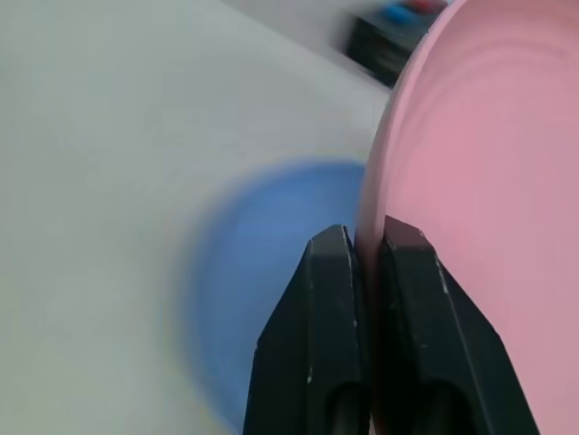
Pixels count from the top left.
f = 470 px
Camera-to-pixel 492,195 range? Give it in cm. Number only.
13.5
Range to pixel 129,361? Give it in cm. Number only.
20.6
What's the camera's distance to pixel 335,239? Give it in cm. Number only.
8.1
